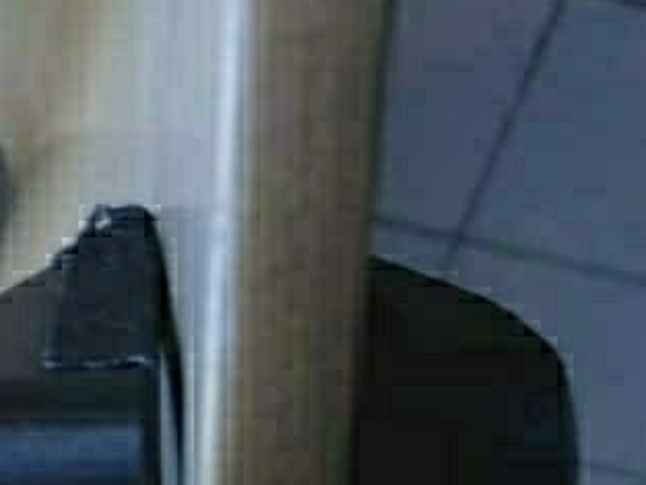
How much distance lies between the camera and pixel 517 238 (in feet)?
3.718

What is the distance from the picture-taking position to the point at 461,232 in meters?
1.139

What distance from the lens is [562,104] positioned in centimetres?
100.9

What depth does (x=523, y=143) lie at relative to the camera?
104.5 centimetres

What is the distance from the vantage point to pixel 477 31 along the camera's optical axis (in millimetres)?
969

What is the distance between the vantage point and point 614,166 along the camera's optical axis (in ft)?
3.450

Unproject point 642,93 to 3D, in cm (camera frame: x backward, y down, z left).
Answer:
(-99.6, -11.2, -24.1)

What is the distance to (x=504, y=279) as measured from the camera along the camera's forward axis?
1168 millimetres

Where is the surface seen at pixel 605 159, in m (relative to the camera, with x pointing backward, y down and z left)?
(-1.048, -0.065, -0.223)

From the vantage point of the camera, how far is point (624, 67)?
97.9 centimetres

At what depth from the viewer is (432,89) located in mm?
1017
